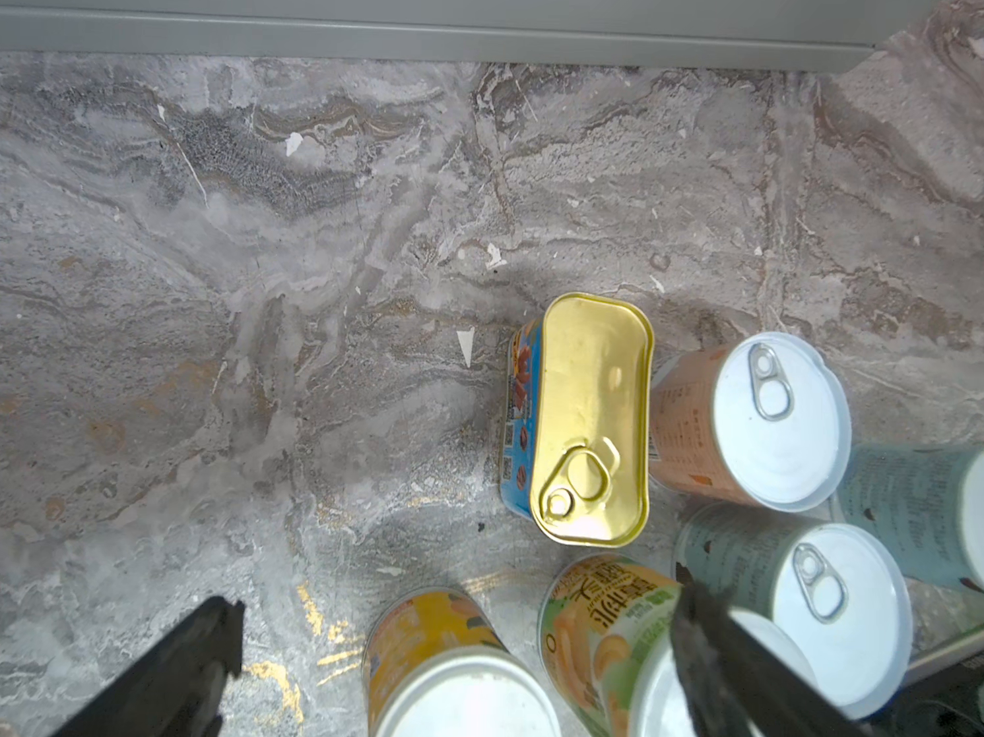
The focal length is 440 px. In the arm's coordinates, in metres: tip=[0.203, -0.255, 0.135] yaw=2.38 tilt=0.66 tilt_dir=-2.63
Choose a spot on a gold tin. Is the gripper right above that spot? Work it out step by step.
Gold tin: pixel (575, 464)
Where the gripper would land: (390, 519)
Error right in the image ≈ 0.073 m
Error up in the image ≈ 0.025 m
Image right, in the arm's axes = (cos(yaw), sin(yaw)) = (cos(2.38), sin(2.38)) = (-0.724, 0.690)
Image up, in the arm's axes = (-sin(yaw), cos(yaw)) = (-0.690, -0.724)
Move = error right · image right + error up · image up = 0.073 · (-0.724, 0.690) + 0.025 · (-0.690, -0.724) = (-0.070, 0.032) m
Target = tip + move = (0.203, -0.255) + (-0.070, 0.032) = (0.133, -0.223) m
Length of the move = √((-0.070)² + 0.032²) = 0.077 m
Lined up (within 0.02 m)? 0.077 ≥ 0.02, so no
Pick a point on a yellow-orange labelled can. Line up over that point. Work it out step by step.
Yellow-orange labelled can: pixel (452, 692)
Where the gripper would land: (390, 519)
Error right in the image ≈ 0.014 m
Error up in the image ≈ -0.041 m
Image right, in the arm's axes = (cos(yaw), sin(yaw)) = (cos(2.38), sin(2.38)) = (-0.724, 0.690)
Image up, in the arm's axes = (-sin(yaw), cos(yaw)) = (-0.690, -0.724)
Move = error right · image right + error up · image up = 0.014 · (-0.724, 0.690) + (-0.041) · (-0.690, -0.724) = (0.018, 0.039) m
Target = tip + move = (0.203, -0.255) + (0.018, 0.039) = (0.221, -0.216) m
Length of the move = √(0.018² + 0.039²) = 0.043 m
Lined up before the move (within 0.02 m)? 0.043 ≥ 0.02, so no
